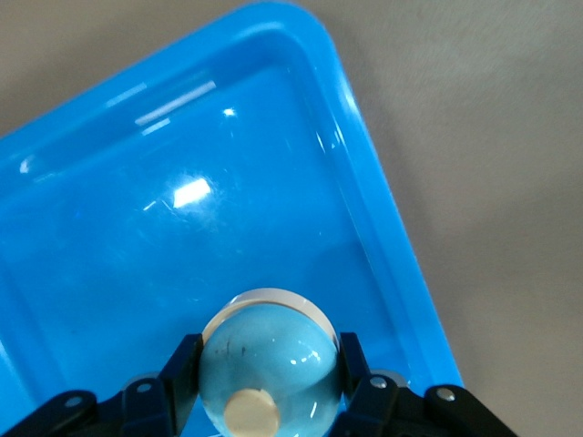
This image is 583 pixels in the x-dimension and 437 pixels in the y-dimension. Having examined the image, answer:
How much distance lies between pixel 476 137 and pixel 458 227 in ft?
0.172

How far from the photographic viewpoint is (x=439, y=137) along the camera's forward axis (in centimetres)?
20.0

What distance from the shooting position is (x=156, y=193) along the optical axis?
229mm

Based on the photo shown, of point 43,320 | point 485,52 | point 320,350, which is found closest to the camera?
point 320,350

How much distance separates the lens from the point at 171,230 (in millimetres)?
232

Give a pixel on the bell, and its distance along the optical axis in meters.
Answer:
(274, 341), 0.129 meters

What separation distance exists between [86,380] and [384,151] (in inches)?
10.69

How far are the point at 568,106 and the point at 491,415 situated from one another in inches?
6.87

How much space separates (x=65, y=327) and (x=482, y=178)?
0.991 ft

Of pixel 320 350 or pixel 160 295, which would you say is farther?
pixel 160 295

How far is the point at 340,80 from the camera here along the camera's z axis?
17.4cm

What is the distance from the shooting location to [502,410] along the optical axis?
22.2 centimetres

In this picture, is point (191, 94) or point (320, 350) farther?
point (191, 94)

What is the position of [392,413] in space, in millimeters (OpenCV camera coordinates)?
(28, 55, 99)

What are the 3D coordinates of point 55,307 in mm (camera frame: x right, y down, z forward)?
(-176, 64, 257)

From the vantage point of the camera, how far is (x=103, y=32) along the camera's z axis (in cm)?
22.1

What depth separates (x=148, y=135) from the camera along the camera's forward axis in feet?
0.732

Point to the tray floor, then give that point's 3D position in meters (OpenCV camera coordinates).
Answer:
(183,228), at (-0.072, 0.006, 0.231)

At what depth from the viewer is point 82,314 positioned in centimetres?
25.5
